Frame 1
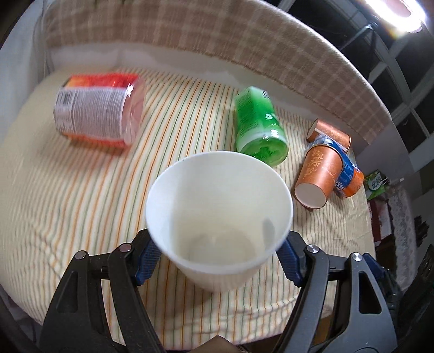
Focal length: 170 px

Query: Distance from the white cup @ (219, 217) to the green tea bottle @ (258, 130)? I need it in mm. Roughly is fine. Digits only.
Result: 107
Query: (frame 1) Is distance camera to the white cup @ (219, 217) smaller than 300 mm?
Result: Yes.
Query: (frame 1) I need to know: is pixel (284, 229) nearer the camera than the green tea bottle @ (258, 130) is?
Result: Yes.
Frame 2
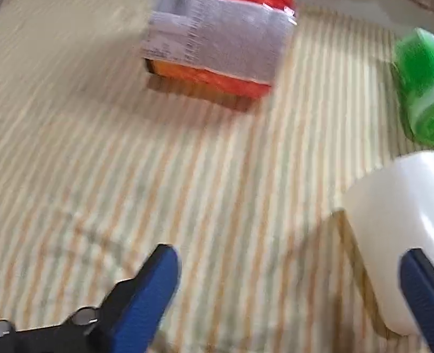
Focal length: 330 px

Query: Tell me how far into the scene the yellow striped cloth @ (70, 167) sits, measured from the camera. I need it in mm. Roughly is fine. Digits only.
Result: 204
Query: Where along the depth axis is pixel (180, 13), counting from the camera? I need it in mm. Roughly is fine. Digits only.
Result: 193
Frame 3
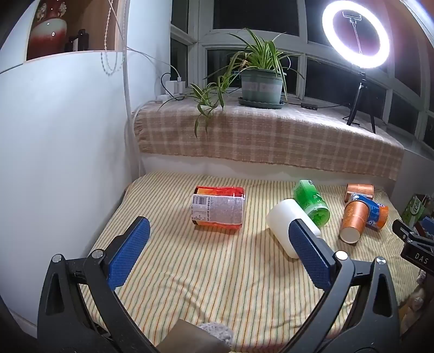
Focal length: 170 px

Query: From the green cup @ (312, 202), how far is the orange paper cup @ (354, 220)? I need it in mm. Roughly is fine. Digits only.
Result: 110
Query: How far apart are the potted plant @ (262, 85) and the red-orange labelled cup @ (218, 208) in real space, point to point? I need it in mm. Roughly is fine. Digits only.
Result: 361
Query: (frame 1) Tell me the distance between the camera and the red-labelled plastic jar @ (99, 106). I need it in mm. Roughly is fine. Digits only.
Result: 116
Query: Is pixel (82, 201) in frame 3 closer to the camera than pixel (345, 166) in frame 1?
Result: No.
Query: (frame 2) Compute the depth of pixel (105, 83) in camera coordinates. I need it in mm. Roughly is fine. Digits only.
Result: 241
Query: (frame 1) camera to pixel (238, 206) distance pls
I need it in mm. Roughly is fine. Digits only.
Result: 122
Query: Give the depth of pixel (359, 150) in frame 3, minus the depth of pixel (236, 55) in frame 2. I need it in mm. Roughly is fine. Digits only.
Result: 157
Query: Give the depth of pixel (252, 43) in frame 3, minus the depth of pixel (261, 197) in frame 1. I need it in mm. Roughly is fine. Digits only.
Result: 724
